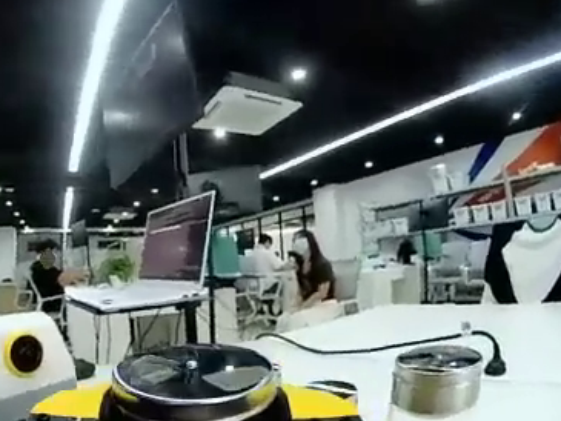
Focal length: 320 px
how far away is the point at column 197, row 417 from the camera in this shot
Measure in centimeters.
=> 7.4 cm
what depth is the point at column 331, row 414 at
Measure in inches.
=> 3.3 in
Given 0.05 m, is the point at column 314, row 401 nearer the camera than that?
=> no
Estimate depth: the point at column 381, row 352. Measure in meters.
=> 0.492 m
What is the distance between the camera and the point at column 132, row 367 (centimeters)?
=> 8.4 cm
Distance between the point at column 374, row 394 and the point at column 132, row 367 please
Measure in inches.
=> 13.5 in
